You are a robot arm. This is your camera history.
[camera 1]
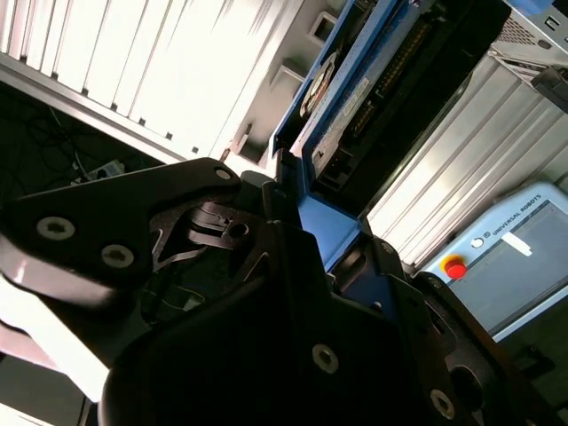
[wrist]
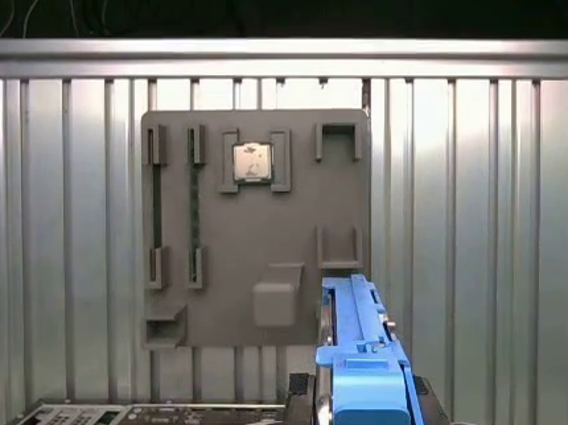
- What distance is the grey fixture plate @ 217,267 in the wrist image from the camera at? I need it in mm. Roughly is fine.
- 475 mm
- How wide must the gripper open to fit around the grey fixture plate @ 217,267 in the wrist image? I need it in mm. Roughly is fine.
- 201 mm
